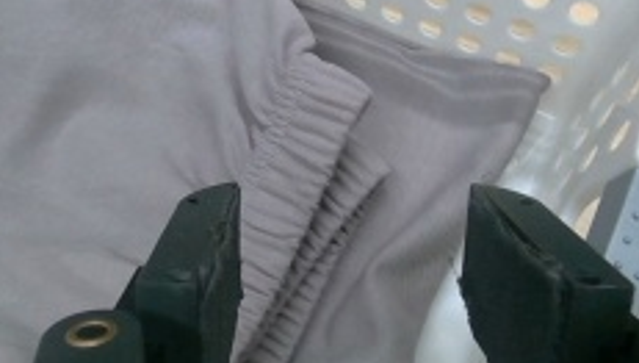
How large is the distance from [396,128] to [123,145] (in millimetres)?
98

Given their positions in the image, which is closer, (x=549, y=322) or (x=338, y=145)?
(x=549, y=322)

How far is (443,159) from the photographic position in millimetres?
211

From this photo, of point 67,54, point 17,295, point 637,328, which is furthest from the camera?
point 67,54

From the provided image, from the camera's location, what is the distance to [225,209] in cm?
9.2

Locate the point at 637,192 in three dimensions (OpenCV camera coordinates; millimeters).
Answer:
(68, 2, 130)

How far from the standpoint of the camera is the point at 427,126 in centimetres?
21.8

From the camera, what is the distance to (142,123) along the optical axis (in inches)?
8.53

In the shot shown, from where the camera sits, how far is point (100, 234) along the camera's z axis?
20.2 cm

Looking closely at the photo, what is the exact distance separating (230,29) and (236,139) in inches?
1.76

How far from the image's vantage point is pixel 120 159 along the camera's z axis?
212 millimetres

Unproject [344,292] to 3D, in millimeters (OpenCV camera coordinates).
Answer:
(7, 34, 183)

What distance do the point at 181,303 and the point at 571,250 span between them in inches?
1.98

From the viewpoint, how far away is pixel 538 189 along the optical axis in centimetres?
21.4

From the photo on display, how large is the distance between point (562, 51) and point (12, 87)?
0.19 m

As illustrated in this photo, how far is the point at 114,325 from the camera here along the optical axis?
0.226 ft

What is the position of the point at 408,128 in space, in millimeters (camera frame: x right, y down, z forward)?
(32, -19, 218)

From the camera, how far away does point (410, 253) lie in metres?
0.19

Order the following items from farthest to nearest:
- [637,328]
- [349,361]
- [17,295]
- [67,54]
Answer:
[67,54] > [17,295] > [349,361] > [637,328]

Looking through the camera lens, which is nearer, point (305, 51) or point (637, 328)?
point (637, 328)

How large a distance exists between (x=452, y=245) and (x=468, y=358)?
0.04m

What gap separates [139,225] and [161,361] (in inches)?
5.28
